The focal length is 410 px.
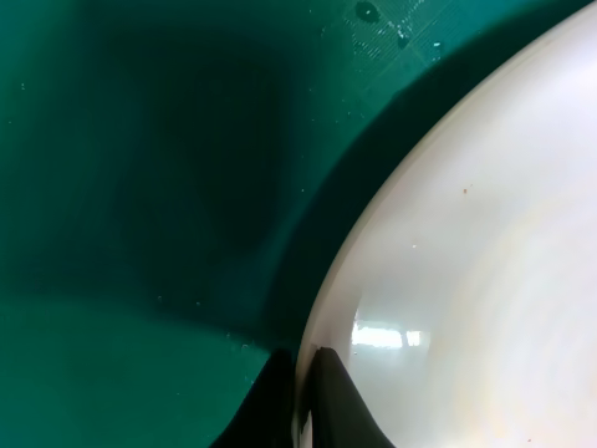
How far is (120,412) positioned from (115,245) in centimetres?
4.8

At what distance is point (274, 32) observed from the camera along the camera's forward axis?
7.7cm

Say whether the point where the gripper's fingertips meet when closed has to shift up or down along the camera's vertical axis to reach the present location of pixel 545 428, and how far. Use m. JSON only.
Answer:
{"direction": "down", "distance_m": 0.024}

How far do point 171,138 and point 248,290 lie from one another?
0.039m

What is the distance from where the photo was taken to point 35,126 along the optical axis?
0.081 metres

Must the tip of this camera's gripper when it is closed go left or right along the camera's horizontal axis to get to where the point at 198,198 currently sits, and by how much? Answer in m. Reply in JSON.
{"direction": "left", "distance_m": 0.022}

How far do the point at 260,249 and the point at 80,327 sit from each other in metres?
0.048

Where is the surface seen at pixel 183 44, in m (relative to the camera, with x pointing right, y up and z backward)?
(-0.022, 0.034, -0.077)

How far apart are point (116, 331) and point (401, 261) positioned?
0.070 metres

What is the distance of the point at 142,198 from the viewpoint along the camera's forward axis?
0.286 feet

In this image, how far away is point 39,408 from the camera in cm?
10.4

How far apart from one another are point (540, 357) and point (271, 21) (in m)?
0.104

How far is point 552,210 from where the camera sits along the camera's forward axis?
92 millimetres

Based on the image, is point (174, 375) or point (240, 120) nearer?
point (240, 120)

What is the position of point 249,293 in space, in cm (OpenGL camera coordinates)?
(-1.2, -1.6, -9.6)

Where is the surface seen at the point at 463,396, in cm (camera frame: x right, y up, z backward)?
(4.4, -4.6, -10.6)

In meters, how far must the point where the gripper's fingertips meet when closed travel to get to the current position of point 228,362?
0.020

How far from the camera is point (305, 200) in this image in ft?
0.295

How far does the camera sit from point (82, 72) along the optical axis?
0.078m

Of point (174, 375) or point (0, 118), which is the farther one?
point (174, 375)

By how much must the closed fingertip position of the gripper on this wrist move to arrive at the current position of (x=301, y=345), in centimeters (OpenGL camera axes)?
(0.1, 0.4, -0.5)

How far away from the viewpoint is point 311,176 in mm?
88

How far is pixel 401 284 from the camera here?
9.5cm

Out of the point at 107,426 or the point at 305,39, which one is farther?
the point at 107,426
